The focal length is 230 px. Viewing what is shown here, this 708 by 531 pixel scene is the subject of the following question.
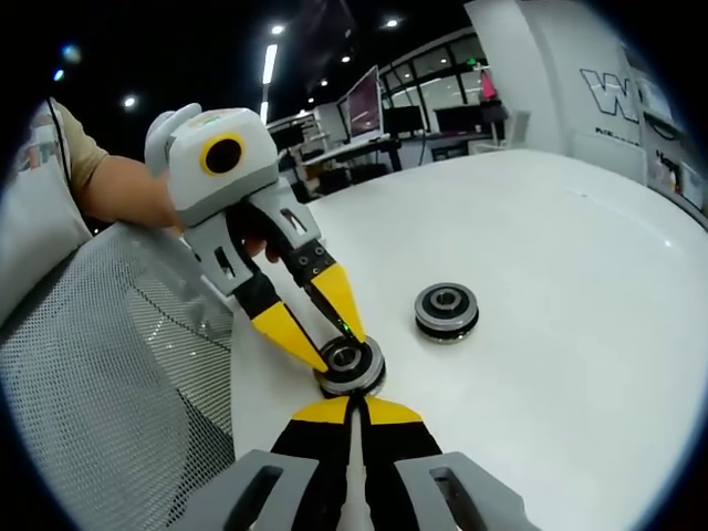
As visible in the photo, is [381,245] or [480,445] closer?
[480,445]

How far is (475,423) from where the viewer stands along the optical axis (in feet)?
0.302

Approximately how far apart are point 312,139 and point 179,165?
3.861 m

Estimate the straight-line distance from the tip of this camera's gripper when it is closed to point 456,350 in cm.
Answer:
6.2

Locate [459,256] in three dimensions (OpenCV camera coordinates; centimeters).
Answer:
(10.1, -2.5, 21.3)

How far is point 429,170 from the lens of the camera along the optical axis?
56.3cm

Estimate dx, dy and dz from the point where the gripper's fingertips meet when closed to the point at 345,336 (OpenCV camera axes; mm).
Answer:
(-11, -28, 16)

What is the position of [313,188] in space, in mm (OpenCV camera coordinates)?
(-643, -1394, 3281)

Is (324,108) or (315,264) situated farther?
(324,108)

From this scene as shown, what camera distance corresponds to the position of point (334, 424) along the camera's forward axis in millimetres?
81

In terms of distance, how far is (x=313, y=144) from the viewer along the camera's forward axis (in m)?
3.321

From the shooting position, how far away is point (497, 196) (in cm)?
32.0

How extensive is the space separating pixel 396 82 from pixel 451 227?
14.097 ft

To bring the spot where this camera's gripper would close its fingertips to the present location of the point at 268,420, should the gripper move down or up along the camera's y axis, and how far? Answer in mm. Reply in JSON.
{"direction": "down", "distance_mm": 26}

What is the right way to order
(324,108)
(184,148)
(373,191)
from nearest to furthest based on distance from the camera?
(184,148) < (373,191) < (324,108)

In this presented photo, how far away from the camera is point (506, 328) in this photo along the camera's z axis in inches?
5.21

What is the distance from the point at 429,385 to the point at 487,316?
0.066 m

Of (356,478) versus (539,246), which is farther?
(539,246)

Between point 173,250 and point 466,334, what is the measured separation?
1.092 ft

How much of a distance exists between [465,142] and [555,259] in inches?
78.15

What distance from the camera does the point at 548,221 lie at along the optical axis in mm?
222

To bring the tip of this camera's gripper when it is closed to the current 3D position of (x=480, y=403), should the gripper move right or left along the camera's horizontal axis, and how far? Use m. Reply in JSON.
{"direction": "right", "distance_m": 0.062}

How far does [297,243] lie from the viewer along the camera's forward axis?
13.8 cm

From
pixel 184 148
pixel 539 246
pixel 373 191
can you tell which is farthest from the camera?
pixel 373 191

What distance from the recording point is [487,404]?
0.321 feet

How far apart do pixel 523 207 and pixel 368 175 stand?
226.3 cm

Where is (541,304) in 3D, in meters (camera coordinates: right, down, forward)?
(0.138, 0.017, 0.135)
